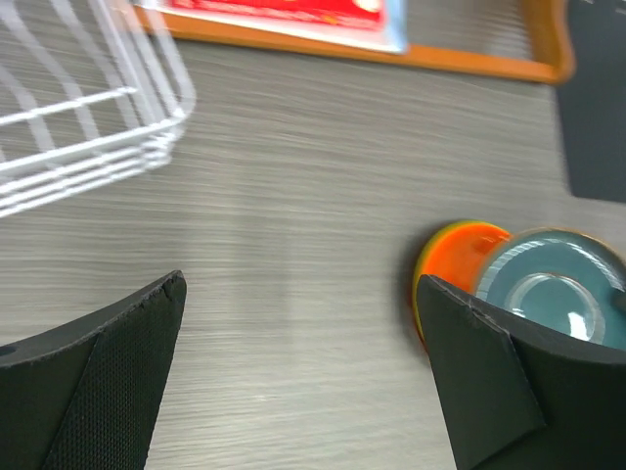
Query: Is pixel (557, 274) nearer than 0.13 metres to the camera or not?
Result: Nope.
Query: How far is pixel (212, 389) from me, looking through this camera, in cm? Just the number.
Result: 29.1
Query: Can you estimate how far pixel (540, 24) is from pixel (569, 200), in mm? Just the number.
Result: 218
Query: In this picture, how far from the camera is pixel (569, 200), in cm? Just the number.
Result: 45.1
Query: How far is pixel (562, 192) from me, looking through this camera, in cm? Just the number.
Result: 44.9
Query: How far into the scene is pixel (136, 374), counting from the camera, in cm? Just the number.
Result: 10.6
